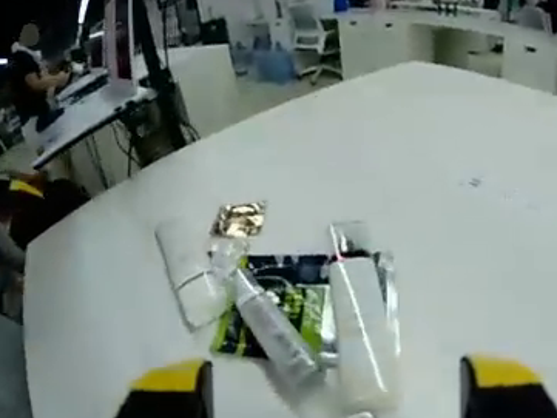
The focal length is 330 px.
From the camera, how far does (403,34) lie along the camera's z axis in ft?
6.910

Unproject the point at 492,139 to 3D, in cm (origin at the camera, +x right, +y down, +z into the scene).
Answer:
(35.3, -12.1, 44.5)

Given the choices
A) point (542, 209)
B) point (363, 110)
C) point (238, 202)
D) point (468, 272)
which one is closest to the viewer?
point (468, 272)

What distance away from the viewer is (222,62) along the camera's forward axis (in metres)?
1.931

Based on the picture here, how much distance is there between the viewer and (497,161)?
39.4 cm

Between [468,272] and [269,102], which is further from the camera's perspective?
[269,102]

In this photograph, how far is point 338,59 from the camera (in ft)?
10.343

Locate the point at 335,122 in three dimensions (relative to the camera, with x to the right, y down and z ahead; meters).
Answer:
(0.104, -0.163, 0.586)

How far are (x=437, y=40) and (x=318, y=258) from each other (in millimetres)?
2808

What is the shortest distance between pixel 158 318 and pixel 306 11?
3.413 m

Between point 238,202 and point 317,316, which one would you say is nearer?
point 317,316

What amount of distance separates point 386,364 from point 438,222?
19.4cm

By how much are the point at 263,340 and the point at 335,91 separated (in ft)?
2.142

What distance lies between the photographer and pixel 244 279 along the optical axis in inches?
11.06

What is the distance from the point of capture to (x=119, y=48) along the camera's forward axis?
0.566 metres

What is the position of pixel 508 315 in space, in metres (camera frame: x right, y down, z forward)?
(0.193, 0.093, 0.214)

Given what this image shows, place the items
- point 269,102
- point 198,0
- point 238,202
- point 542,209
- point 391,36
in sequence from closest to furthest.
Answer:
point 542,209 < point 238,202 < point 391,36 < point 269,102 < point 198,0

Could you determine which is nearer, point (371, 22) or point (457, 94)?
point (457, 94)

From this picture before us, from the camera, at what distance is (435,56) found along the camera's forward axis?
2380 mm

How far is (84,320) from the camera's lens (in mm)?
315

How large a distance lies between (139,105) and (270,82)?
3250 mm

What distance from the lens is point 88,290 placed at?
352 mm

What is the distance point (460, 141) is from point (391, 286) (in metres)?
0.324
